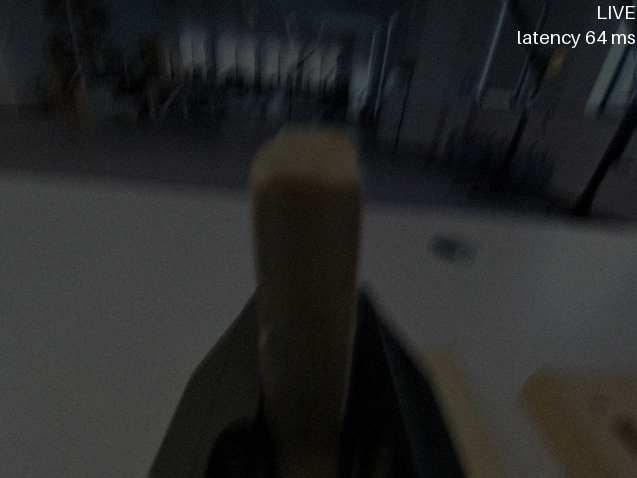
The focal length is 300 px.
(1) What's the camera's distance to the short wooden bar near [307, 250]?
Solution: 4.5 cm
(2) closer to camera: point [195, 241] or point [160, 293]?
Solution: point [160, 293]
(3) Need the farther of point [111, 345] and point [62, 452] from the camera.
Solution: point [111, 345]
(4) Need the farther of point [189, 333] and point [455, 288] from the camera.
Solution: point [455, 288]
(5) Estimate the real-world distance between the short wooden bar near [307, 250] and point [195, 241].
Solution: 31.7 cm
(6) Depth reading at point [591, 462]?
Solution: 14.6 cm
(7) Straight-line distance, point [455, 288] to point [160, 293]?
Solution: 27.2 cm
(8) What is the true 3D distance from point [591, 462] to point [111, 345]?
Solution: 28.1 cm
